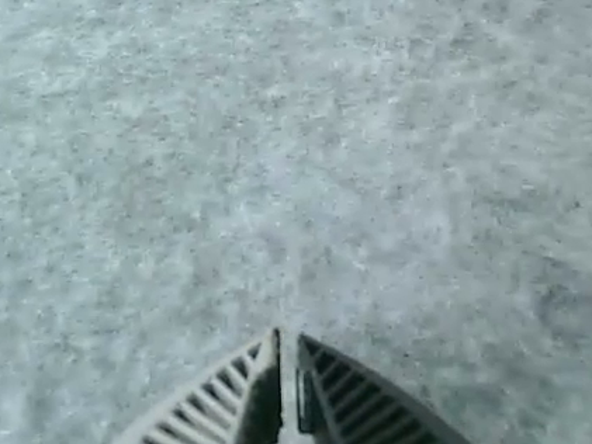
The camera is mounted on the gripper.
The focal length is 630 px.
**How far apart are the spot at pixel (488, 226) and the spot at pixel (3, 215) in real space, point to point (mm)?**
~144 millimetres

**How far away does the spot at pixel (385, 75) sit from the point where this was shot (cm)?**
~20.9 centimetres

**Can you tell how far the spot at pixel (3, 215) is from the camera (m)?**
~0.198 metres

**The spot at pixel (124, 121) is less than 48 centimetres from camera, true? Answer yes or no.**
yes

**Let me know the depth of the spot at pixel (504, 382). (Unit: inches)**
~6.3 inches

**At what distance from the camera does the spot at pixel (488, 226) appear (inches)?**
~7.1 inches

